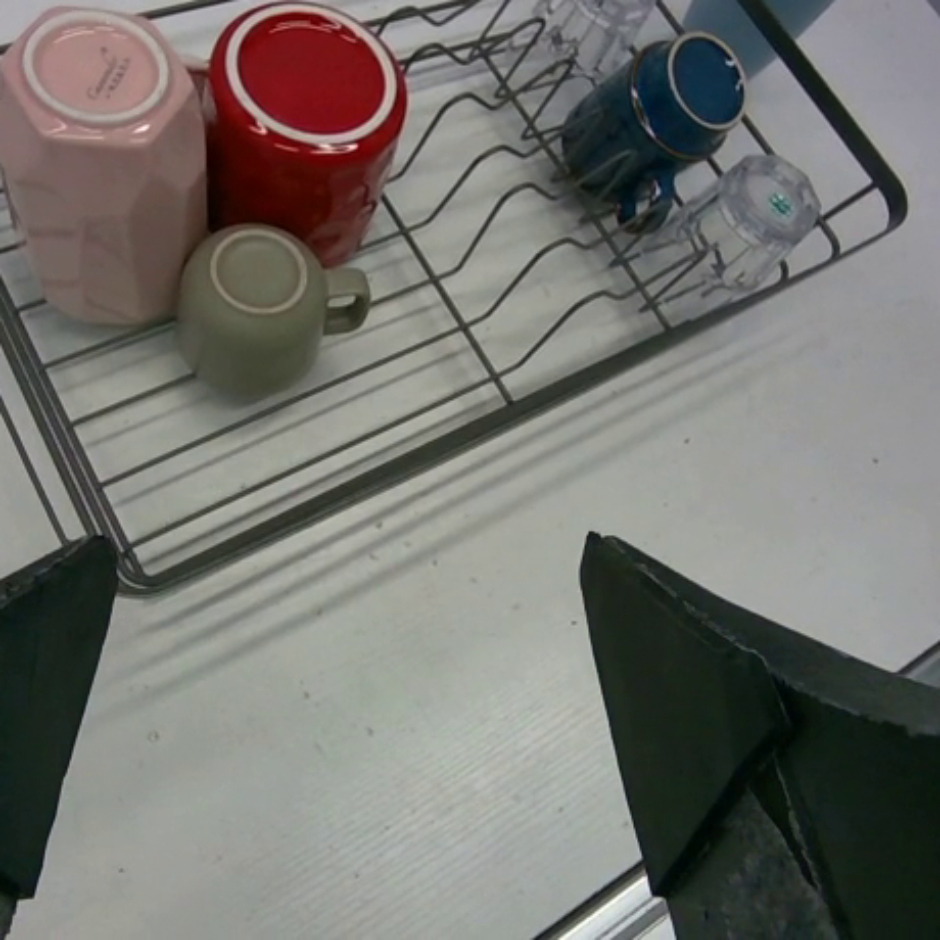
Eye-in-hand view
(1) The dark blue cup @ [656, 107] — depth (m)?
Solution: I'd estimate 0.387 m.
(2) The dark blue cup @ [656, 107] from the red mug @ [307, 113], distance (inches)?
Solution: The distance is about 7.1 in.
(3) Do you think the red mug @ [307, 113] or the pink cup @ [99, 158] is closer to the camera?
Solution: Looks like the pink cup.
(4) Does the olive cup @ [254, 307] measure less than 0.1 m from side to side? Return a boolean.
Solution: True
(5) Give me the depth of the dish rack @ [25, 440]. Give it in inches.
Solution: The camera is 14.0 in from the dish rack @ [25, 440].
